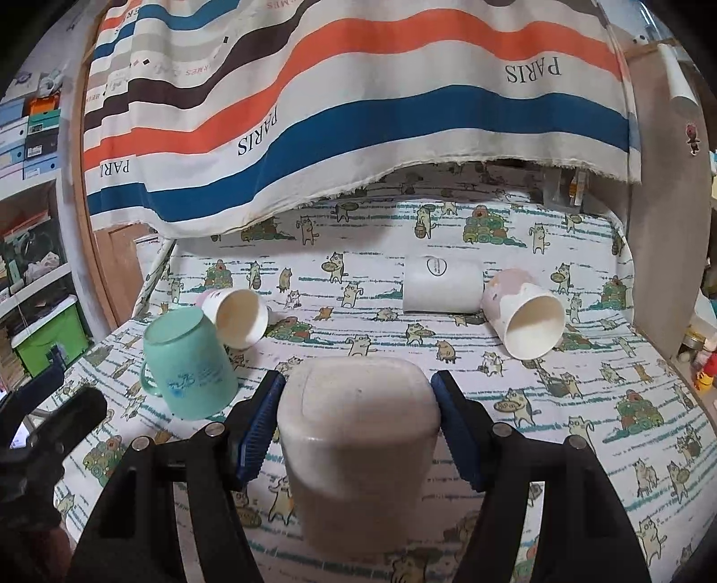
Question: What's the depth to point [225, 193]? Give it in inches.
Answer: around 15.8 in

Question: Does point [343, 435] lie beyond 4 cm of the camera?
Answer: yes

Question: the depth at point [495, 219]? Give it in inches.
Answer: around 15.2 in

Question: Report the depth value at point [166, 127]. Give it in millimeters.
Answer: around 364 mm

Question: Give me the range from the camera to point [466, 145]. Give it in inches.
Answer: around 11.7 in

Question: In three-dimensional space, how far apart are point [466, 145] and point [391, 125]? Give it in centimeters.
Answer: around 10.7 cm

